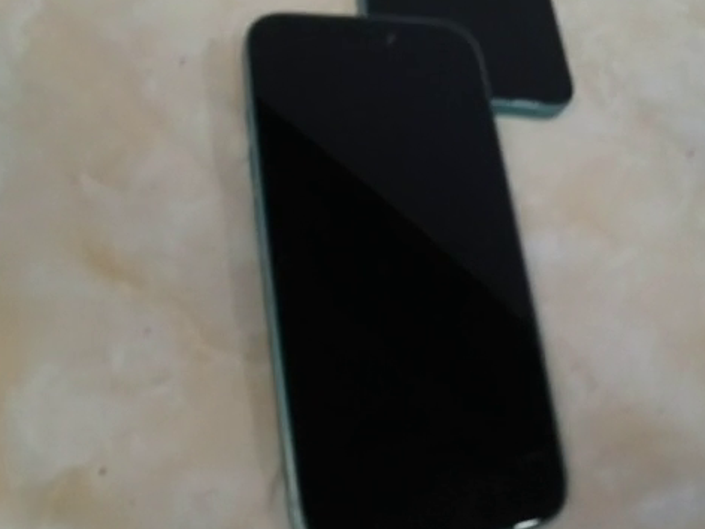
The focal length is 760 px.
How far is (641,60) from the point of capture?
27.1 centimetres

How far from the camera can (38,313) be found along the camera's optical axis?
6.89 inches

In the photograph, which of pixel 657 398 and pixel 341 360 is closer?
pixel 341 360

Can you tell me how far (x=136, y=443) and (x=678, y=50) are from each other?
244 millimetres

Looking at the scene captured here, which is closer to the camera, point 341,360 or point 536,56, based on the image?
point 341,360

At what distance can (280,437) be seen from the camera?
174 mm

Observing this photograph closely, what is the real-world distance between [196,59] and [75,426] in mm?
110

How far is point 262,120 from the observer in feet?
0.646

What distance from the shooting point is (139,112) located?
0.671 ft

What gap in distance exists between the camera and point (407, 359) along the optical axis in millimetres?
185

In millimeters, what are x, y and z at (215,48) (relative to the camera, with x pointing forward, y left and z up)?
(220, 41, 64)

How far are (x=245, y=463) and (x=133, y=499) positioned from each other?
0.027 m

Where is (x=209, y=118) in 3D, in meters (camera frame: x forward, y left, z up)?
(0.209, 0.040, 0.041)

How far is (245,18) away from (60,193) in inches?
3.18

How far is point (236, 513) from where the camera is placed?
169 millimetres

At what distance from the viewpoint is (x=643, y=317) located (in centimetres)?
22.2

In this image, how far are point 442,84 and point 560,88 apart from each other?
4.8 cm

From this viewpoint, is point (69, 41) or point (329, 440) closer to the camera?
point (329, 440)

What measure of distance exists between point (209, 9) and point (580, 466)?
171 mm

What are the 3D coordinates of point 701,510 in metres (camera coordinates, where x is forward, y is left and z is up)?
(0.200, -0.100, -0.070)

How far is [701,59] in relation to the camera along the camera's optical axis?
282 millimetres

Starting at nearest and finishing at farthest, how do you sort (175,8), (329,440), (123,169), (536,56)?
(329,440), (123,169), (175,8), (536,56)

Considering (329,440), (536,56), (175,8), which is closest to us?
(329,440)
